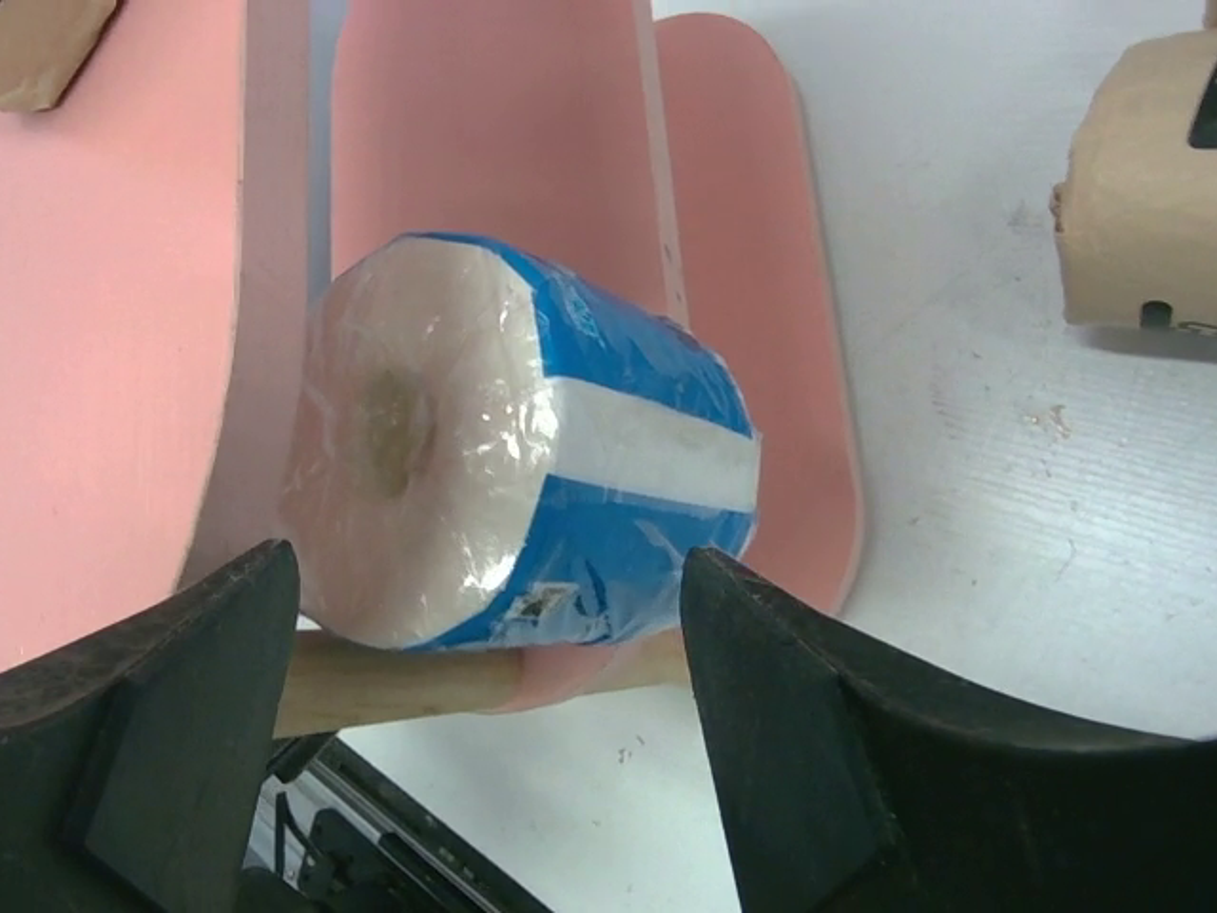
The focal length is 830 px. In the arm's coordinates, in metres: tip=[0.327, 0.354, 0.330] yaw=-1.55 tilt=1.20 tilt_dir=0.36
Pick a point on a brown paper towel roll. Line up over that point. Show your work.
Brown paper towel roll: pixel (1183, 198)
Going straight down, the gripper lands at: (931, 598)
Offset right in the picture ≈ 0.112 m
Offset up in the picture ≈ 0.129 m
Picture right, in the arm's axes = (cos(yaw), sin(yaw)) = (cos(-1.55), sin(-1.55)) = (0.021, -1.000)
Picture up, in the arm's axes = (-sin(yaw), cos(yaw)) = (1.000, 0.021)
Move = offset right * picture right + offset up * picture up = 0.112 * (0.021, -1.000) + 0.129 * (1.000, 0.021) = (0.131, -0.109) m
Target = tip + move = (0.327, 0.354) + (0.131, -0.109) = (0.458, 0.245) m
Distance to move = sqrt(0.131^2 + (-0.109)^2) = 0.170 m
Already lined up (within 0.02 m)? 0.170 >= 0.02, so no
